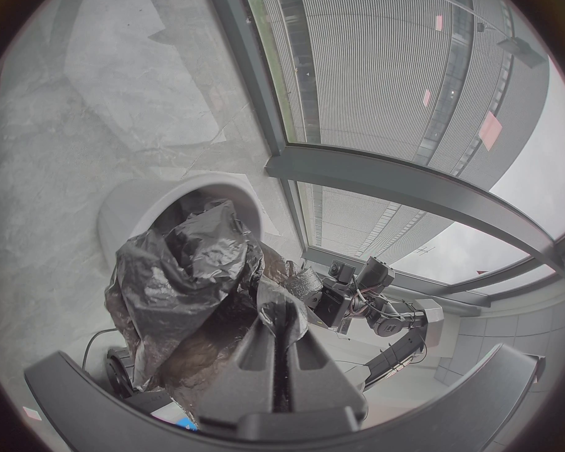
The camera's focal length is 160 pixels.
1. Can you tell how far the surface at 193,184 is from the camera?
a. 5.8 centimetres
b. 12.3 centimetres
b
2. Quick one: depth of the surface at 223,86?
a. 6.1 centimetres
b. 10.7 centimetres
c. 19.0 centimetres
d. 33.5 centimetres
d
3. Which sits in front relative to the camera, the surface at 159,150 or the surface at 312,215?
a. the surface at 312,215
b. the surface at 159,150
b
4. Which of the surface at 282,242 and the surface at 142,228 is the camera farther from?
a. the surface at 142,228
b. the surface at 282,242
b
